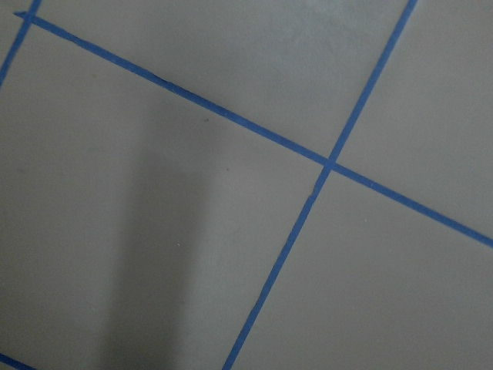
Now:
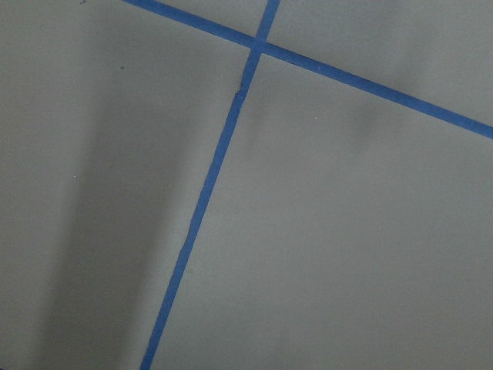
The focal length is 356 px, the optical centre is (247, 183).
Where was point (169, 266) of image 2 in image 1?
[240, 322]
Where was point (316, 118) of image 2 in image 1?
[366, 220]
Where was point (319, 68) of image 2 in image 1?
[372, 185]
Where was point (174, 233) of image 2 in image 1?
[248, 296]
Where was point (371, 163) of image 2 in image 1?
[404, 258]
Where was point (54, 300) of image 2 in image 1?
[144, 340]
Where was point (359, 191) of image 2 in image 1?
[393, 278]
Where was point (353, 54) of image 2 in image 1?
[398, 178]
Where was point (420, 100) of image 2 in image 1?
[443, 216]
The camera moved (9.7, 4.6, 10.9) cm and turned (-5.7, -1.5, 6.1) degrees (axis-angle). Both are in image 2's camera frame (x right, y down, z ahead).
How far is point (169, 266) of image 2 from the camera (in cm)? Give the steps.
In image 1: (240, 322)
Lens distortion: small
Corrected for the turn = (240, 322) rotated by (5.7, 1.5, -6.1) degrees = (262, 282)
Shift in x = 262 - 169 = 93 px
Pixels from centre = 262 - 247 = 15 px
Depth = (focal length × move right - pixels from centre × move ahead) / shift = (356 × 9.7 - 15 × 10.9) / 93 = (3453.2 - 163.5) / 93 = 3289.7 / 93 = 35.4 cm
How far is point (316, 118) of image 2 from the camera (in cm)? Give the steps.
In image 1: (366, 220)
Lens distortion: small
Corrected for the turn = (366, 220) rotated by (5.7, 1.5, -6.1) degrees = (377, 171)
Shift in x = 377 - 316 = 61 px
Pixels from centre = 377 - 247 = 130 px
Depth = (focal length × move right - pixels from centre × move ahead) / shift = (356 × 9.7 - 130 × 10.9) / 61 = (3453.2 - 1417) / 61 = 2036.2 / 61 = 33.4 cm
